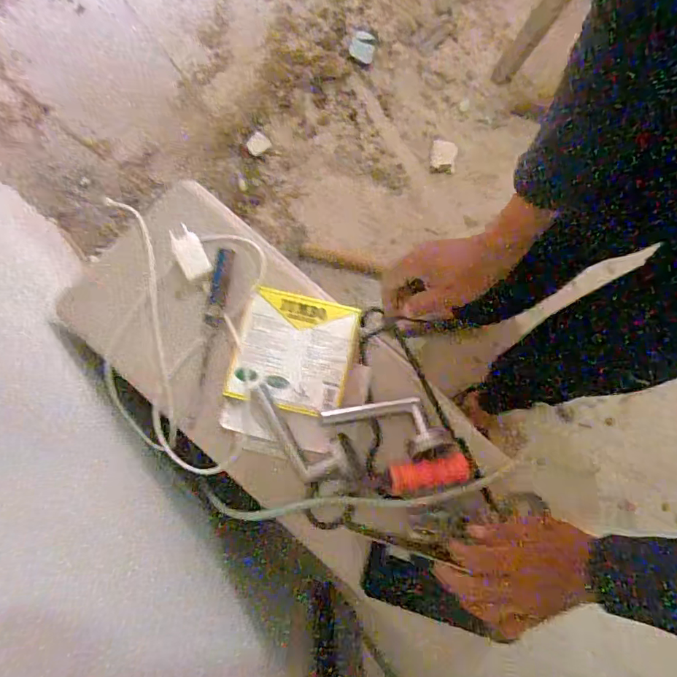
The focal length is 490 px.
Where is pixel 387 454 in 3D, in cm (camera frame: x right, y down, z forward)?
(5.5, 13.2, 56.4)

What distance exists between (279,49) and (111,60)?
42.8cm

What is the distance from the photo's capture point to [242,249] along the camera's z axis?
0.62 metres

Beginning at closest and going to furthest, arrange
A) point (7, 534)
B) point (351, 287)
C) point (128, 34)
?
point (7, 534) < point (351, 287) < point (128, 34)

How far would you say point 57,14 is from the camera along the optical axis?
1.26 metres

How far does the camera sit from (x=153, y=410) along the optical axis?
57.4 centimetres

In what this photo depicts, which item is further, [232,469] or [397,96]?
[397,96]

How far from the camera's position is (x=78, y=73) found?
4.121 feet

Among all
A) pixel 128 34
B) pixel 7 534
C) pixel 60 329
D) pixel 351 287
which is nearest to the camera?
pixel 7 534

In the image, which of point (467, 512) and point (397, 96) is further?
point (397, 96)

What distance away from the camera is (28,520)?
0.52 meters

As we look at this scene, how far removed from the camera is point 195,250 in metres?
0.59

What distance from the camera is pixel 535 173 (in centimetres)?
50.4

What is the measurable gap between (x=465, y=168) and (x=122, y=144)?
81.1 centimetres

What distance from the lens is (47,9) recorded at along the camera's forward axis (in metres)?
1.26

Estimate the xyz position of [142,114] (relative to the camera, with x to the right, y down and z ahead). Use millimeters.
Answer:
(-458, -523, 1157)

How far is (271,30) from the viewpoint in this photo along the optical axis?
48.63 inches

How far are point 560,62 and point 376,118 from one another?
17.75 inches

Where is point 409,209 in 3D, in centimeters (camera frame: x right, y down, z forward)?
(16.7, -30.2, 116.0)

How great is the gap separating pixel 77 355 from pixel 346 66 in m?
0.99

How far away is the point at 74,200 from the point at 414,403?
3.324 feet

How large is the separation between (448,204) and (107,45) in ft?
3.12

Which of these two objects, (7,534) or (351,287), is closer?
(7,534)
